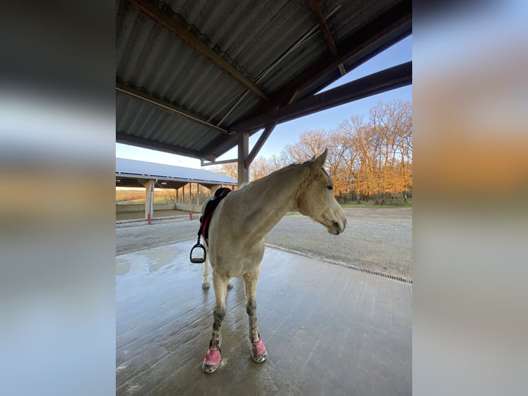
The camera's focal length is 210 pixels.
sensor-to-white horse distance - 1.72 m
